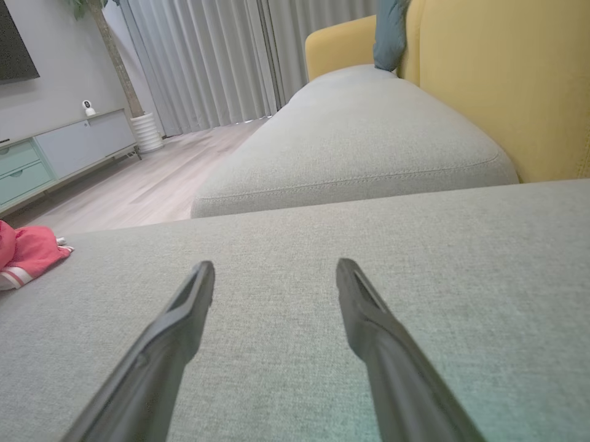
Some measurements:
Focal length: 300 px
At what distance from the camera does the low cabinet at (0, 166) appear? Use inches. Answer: 67.0
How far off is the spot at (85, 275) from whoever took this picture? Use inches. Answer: 10.8
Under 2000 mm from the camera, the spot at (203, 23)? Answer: No.
